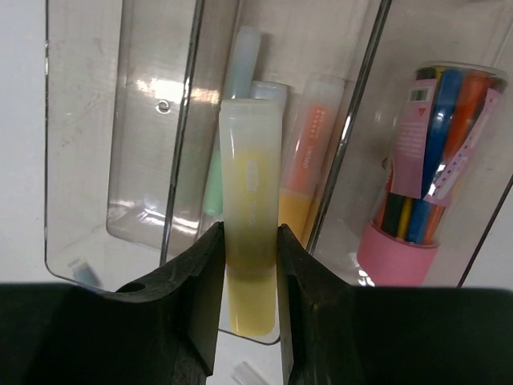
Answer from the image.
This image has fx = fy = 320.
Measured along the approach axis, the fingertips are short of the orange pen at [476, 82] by 5.1 centimeters.
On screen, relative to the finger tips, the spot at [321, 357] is lower.
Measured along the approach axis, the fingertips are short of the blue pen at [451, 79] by 5.5 centimeters.
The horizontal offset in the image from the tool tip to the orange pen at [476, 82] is 10.5 centimeters right.
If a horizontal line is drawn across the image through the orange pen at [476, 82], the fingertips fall below it.
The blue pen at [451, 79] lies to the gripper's right.
